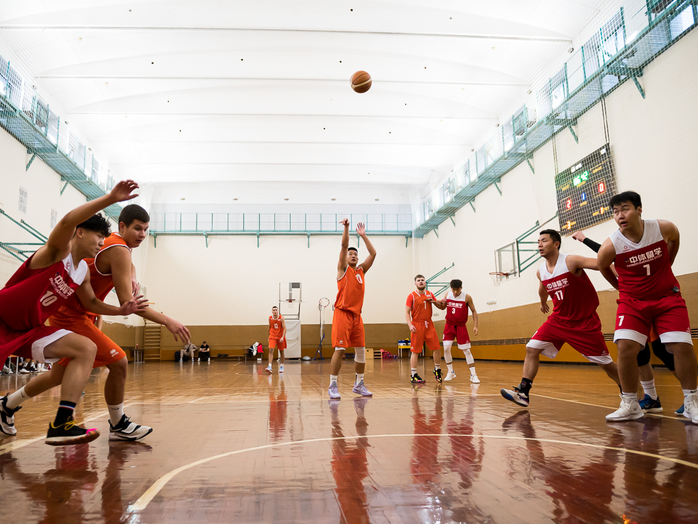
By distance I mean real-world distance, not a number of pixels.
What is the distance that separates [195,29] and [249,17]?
1.68 meters

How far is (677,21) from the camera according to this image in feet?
33.2

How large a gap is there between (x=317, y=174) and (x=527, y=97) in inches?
437

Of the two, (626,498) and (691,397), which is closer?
(626,498)

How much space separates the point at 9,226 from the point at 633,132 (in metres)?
17.2

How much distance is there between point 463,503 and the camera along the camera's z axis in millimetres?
1931

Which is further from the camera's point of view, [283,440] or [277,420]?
[277,420]

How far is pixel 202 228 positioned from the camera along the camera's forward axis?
26.6m

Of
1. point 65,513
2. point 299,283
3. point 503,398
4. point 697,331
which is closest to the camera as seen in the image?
point 65,513

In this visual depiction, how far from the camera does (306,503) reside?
1.96 metres

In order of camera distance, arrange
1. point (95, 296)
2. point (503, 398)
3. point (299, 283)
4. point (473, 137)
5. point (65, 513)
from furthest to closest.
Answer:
point (299, 283) > point (473, 137) > point (503, 398) > point (95, 296) > point (65, 513)

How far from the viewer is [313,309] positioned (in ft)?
84.9

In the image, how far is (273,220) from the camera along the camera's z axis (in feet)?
88.1

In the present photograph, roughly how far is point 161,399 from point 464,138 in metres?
17.8

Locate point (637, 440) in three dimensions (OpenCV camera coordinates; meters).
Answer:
(1.81, 1.12, 3.07)

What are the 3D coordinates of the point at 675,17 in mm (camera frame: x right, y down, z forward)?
(6705, -5024, 10089)

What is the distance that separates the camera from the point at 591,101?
13.1 metres

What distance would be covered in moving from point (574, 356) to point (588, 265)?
10.6 m

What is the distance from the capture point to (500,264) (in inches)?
715

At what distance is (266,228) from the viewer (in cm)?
2680

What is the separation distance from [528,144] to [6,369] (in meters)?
16.9

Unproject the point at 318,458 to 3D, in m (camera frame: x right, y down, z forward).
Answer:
(-0.18, 1.13, 2.79)

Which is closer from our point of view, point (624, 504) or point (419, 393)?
point (624, 504)
